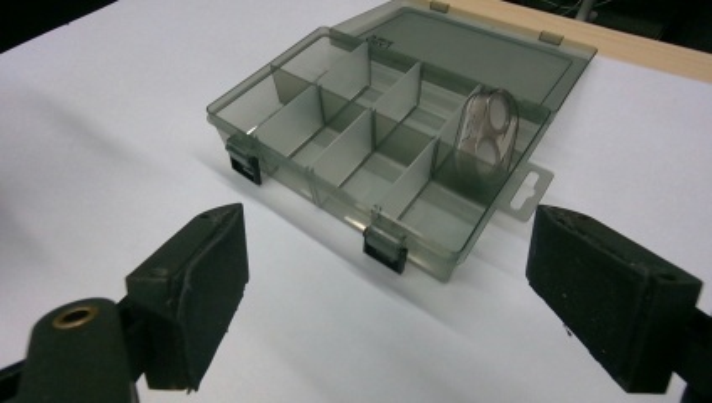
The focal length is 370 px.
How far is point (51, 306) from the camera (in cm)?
21.5
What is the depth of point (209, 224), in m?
0.082
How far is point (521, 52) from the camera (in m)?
0.328
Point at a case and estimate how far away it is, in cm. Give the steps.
Pixel: (370, 143)
Opposite edges: (252, 77), (551, 178)
Apparent size = √((551 − 252)² + (178 − 77)²) = 316 px
Actual size ≈ 21.4 cm
Distance = focal length × actual size / apparent size = 370 × 21.4 / 316 = 25.1 cm
